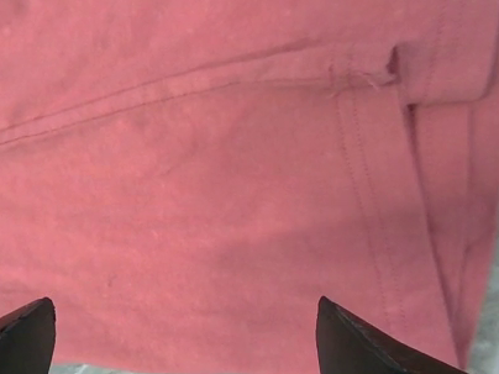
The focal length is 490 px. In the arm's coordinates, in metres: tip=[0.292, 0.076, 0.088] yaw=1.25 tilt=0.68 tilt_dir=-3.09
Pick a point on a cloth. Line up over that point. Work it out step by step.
Cloth: pixel (183, 149)
Spot straight below the gripper: (238, 251)
Offset right in the image ≈ -0.026 m
Offset up in the image ≈ 0.045 m
Image right, in the arm's axes = (cos(yaw), sin(yaw)) = (cos(1.25), sin(1.25)) = (0.315, 0.949)
Image up, in the arm's axes = (-sin(yaw), cos(yaw)) = (-0.949, 0.315)
Move = offset right · image right + offset up · image up = -0.026 · (0.315, 0.949) + 0.045 · (-0.949, 0.315) = (-0.051, -0.010) m
New position = tip + move = (0.292, 0.076) + (-0.051, -0.010) = (0.241, 0.066) m
Length of the move = √((-0.051)² + (-0.010)²) = 0.052 m
Lined up before the move (within 0.02 m)? 0.052 ≥ 0.02, so no
